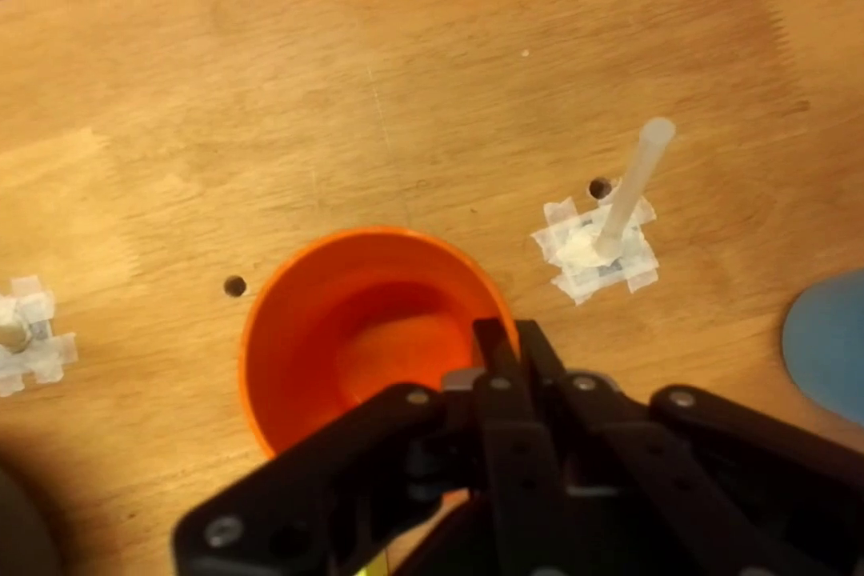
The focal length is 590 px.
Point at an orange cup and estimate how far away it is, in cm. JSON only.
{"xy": [357, 320], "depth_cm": 21.5}
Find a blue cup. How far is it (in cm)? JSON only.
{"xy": [852, 352], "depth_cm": 18.8}
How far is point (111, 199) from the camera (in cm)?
25.7
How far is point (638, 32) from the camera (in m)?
0.243
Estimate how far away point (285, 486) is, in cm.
9.4
